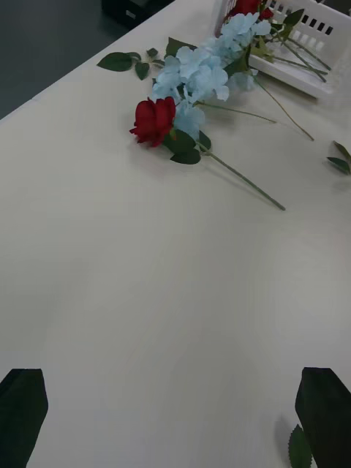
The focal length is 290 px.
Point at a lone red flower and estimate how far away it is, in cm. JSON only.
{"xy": [155, 120], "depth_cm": 46.5}
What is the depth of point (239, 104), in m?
0.647
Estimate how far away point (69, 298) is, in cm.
36.3
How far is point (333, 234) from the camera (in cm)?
51.3
